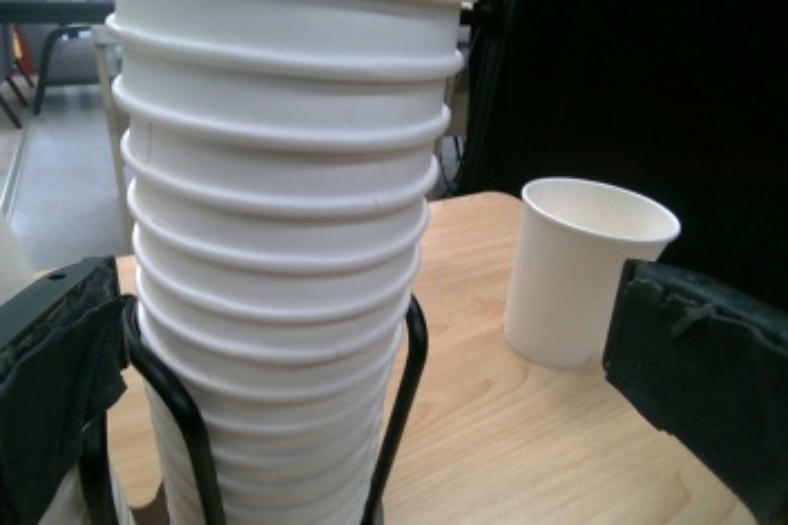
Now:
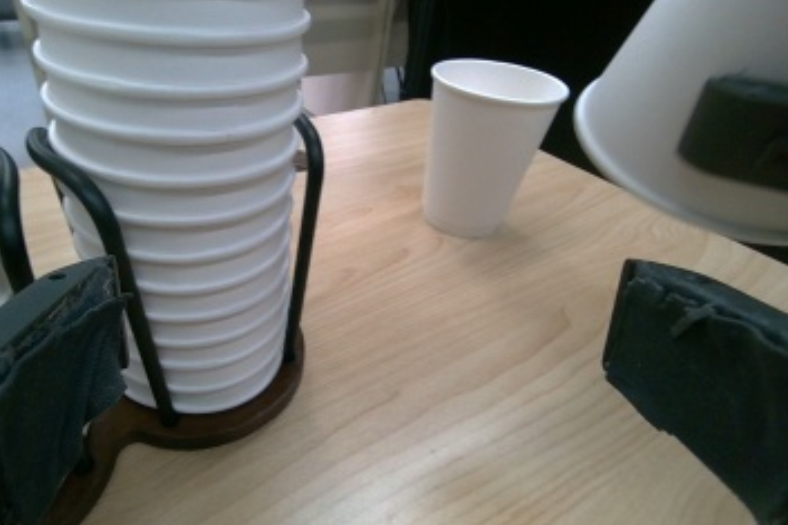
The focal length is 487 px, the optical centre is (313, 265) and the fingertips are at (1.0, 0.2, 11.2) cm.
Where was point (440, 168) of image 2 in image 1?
[526, 297]
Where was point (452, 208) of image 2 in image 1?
[538, 338]
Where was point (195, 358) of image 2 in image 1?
out of view
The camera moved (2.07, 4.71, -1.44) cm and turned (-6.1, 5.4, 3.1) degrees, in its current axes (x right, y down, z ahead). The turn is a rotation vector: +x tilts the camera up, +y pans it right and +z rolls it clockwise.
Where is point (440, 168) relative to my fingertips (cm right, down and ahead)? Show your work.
Same point in image 1: (526, 297)
Lens distortion: small
Without the rotation = (526, 297) rotated by (6.1, -5.4, -3.1) degrees = (473, 235)
Disparity in y = 235 - 168 = 67 px
Pixels from centre = 235 - 265 = -30 px
Depth = (focal length * move down - pixels from centre * move ahead) / disparity = (487 * 4.71 - (-30) * (-1.44)) / 67 = (2293.77 - 43.2) / 67 = 2250.57 / 67 = 33.6 cm
Right of the camera = (x - centre x) * depth / focal length = (440 - 313) * 33.6 / 487 = 8.8 cm
Down from the camera = (y - centre y) * depth / focal length = (168 - 265) * 33.6 / 487 = -6.7 cm
From the fingertips = (right, down, depth) - fingertips = (8.8, -6.7, 33.6) - (1.0, 0.2, 11.2) = (7.8, -6.9, 22.4) cm
Between the fingers? no
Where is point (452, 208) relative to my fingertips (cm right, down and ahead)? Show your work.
Same point in image 1: (538, 338)
Lens distortion: small
Without the rotation = (538, 338) rotated by (6.1, -5.4, -3.1) degrees = (485, 273)
Disparity in y = 273 - 208 = 65 px
Pixels from centre = 273 - 265 = 8 px
Depth = (focal length * move down - pixels from centre * move ahead) / disparity = (487 * 4.71 - 8 * (-1.44)) / 65 = (2293.77 - (-11.52)) / 65 = 2305.29 / 65 = 35.5 cm
Right of the camera = (x - centre x) * depth / focal length = (452 - 313) * 35.5 / 487 = 10.1 cm
Down from the camera = (y - centre y) * depth / focal length = (208 - 265) * 35.5 / 487 = -4.2 cm
From the fingertips = (right, down, depth) - fingertips = (10.1, -4.2, 35.5) - (1.0, 0.2, 11.2) = (9.1, -4.4, 24.3) cm
Between the fingers? no
